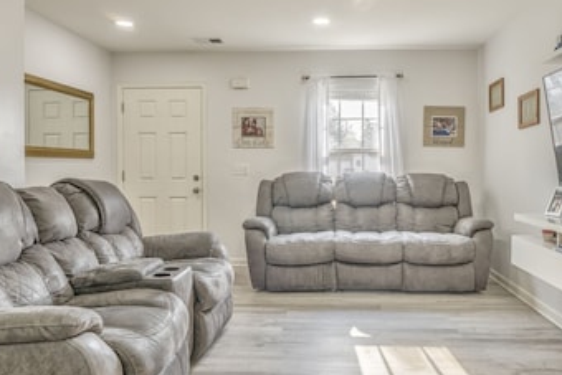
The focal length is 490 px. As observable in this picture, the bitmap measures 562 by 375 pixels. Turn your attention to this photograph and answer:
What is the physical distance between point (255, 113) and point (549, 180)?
3.07 meters

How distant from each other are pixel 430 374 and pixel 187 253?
1761 millimetres

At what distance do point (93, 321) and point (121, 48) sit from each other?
4.27 metres

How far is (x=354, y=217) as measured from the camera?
4.93m

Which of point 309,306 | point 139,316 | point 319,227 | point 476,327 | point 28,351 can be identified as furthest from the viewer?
point 319,227

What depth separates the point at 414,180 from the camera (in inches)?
193

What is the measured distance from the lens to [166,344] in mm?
2066

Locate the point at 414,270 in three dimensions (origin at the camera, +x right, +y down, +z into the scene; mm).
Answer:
(1173, 719, 4256)

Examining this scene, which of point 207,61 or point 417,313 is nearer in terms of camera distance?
point 417,313

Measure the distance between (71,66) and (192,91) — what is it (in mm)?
1224

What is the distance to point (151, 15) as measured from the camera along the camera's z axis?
164 inches

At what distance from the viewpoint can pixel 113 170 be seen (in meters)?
5.54

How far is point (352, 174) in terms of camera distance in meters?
5.05

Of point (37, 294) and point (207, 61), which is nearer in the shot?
point (37, 294)

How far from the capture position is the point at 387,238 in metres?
4.45

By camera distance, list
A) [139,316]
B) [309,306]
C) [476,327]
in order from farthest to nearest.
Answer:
[309,306] > [476,327] > [139,316]

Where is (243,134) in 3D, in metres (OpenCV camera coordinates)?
(-0.39, -0.58, 5.42)

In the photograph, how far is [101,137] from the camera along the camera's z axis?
531cm

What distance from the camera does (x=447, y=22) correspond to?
13.7 feet

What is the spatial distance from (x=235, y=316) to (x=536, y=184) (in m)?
2.48

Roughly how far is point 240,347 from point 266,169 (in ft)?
8.60

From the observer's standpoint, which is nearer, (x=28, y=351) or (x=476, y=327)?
(x=28, y=351)

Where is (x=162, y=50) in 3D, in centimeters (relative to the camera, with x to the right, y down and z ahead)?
(-126, -149, 543)
